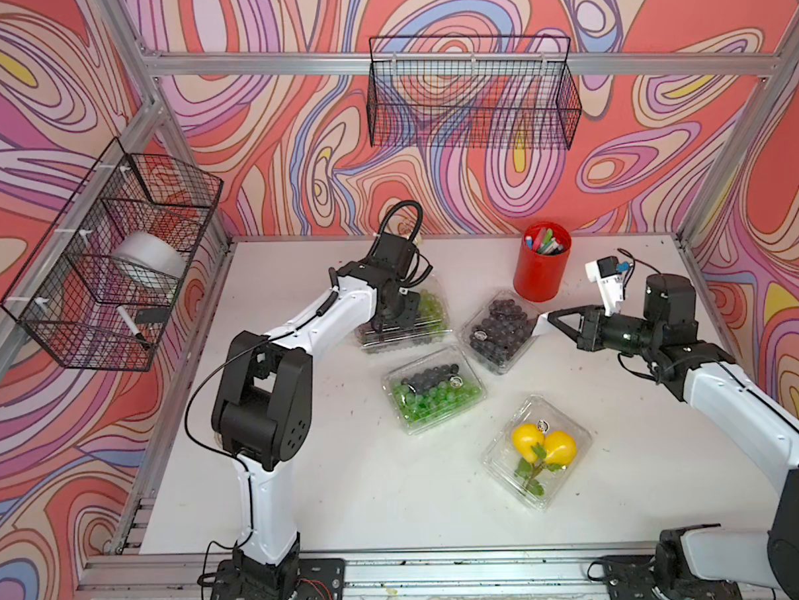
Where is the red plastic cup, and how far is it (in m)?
(543, 254), 1.047 m
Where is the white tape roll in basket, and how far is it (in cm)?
(152, 252), 75.4 cm
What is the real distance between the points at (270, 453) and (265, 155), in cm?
75.8
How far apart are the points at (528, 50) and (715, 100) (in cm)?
40.4
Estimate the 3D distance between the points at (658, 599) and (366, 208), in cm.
95.9
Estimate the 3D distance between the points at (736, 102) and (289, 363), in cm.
101.2
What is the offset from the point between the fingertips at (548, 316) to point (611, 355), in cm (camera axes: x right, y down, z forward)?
8.3, 5.6, -6.7
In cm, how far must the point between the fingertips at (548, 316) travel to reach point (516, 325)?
16.8
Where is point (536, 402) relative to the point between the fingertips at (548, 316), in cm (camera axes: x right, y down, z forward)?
-0.8, 16.2, 6.3
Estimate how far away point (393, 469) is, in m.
0.878
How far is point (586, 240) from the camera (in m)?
1.233
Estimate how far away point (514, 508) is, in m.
0.828
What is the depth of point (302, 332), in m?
0.560
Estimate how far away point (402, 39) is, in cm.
89.6
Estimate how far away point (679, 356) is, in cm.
62.2
